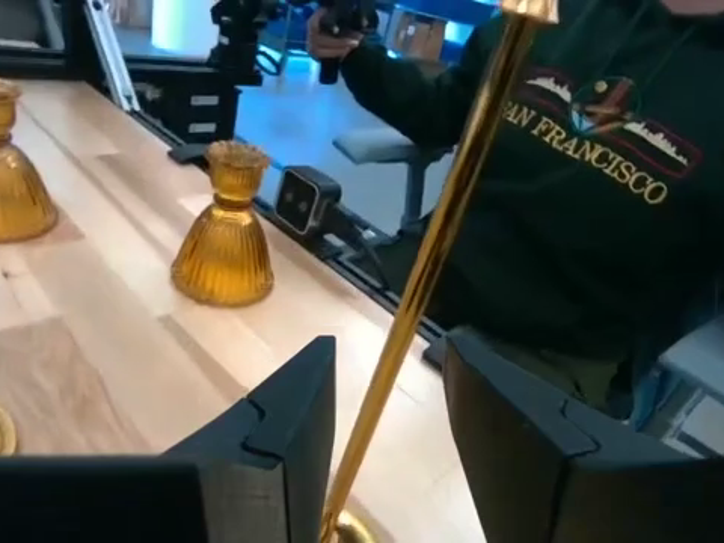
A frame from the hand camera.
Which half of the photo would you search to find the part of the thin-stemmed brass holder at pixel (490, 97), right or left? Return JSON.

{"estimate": "right"}

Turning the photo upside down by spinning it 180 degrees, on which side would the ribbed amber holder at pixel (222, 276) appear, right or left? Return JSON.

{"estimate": "right"}

